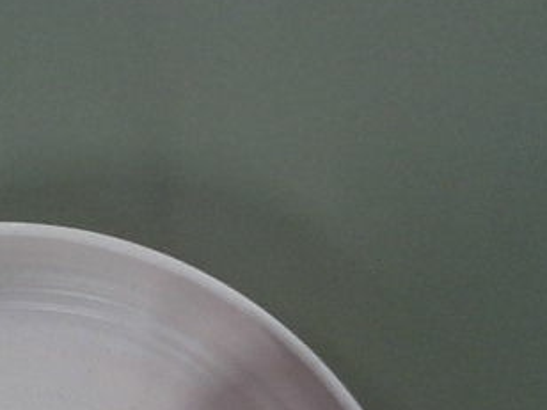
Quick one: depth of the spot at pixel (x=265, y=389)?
I'd say 7.7 inches.
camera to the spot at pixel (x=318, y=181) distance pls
Estimated at 8.4 inches.
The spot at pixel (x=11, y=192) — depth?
The spot at pixel (x=11, y=192) sits about 8.2 inches away.
